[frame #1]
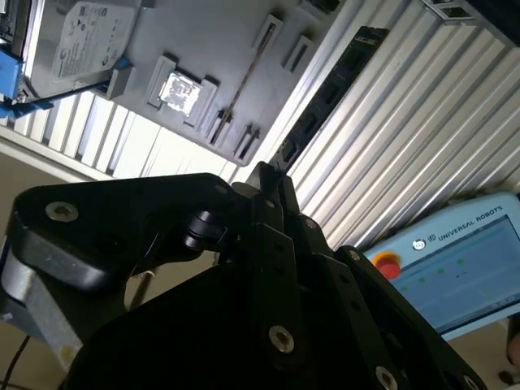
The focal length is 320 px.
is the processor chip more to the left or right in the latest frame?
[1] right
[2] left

[2]

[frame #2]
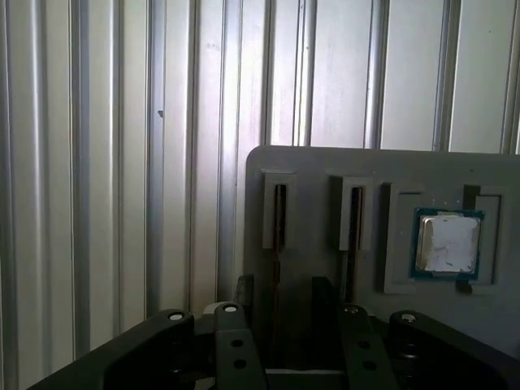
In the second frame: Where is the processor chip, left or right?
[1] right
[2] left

[1]

